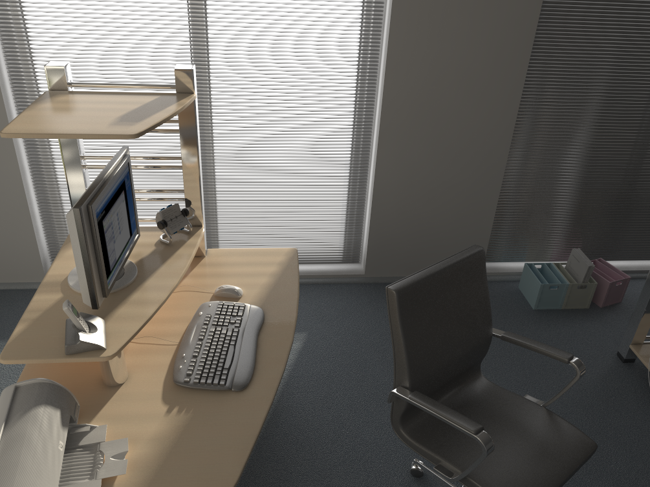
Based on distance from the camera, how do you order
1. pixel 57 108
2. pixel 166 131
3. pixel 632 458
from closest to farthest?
pixel 57 108 → pixel 166 131 → pixel 632 458

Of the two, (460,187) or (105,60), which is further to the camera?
(460,187)

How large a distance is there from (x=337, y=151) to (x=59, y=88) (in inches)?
64.0

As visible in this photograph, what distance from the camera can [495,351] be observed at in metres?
3.24

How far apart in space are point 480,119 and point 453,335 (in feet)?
5.47

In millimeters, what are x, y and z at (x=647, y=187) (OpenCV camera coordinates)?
(2095, -363, 3729)

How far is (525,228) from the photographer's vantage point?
3.79 meters

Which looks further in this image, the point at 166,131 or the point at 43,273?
the point at 43,273

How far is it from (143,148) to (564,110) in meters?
2.47

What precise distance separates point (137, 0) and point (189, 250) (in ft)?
4.93

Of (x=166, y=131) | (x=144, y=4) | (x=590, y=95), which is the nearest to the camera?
(x=166, y=131)

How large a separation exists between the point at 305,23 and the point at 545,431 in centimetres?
225

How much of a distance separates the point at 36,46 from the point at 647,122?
139 inches

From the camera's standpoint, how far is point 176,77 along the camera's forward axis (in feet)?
7.13

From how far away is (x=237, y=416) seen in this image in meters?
1.79

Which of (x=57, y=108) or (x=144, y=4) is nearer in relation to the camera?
(x=57, y=108)

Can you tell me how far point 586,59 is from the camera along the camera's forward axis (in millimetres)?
3260

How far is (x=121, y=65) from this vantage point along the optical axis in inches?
119

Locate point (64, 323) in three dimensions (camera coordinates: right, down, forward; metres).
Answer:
(-0.86, 0.27, 1.89)

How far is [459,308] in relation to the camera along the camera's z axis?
6.84 ft

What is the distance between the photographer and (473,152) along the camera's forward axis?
340cm

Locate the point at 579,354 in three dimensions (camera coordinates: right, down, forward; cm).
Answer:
(144, 63, 325)

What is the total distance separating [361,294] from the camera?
3660 millimetres
